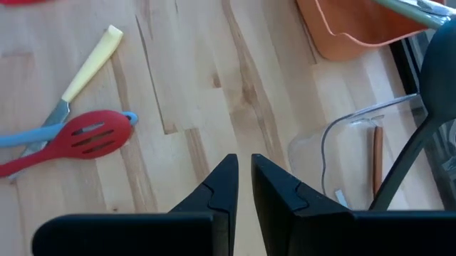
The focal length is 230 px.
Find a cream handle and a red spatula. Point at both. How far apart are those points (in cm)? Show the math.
Cream handle: pixel (110, 41), depth ≈ 28.9 cm
Red spatula: pixel (94, 134), depth ≈ 26.4 cm
Offset across the image ≈ 11.6 cm
Depth offset = 28.9 - 26.4 = 2.5 cm
Total distance = sqrt(offset across the image^2 + depth offset^2) = sqrt(11.6^2 + 2.5^2) = 11.9 cm
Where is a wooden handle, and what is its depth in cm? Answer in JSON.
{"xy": [379, 130], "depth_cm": 32.7}
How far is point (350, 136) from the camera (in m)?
0.329
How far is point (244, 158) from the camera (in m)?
0.306
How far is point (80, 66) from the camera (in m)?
0.292
